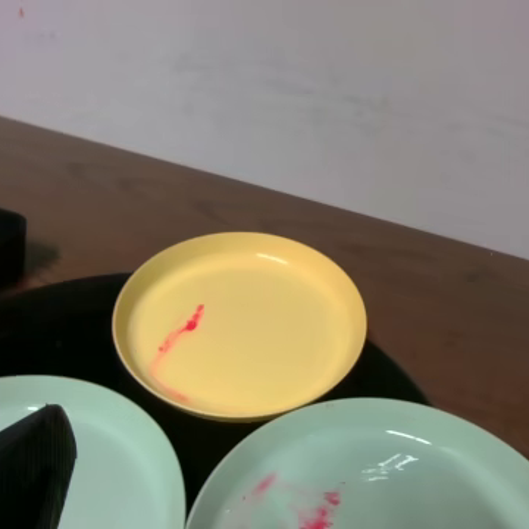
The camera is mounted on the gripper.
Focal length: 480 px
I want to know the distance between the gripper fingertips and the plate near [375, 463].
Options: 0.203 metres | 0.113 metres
0.203 metres
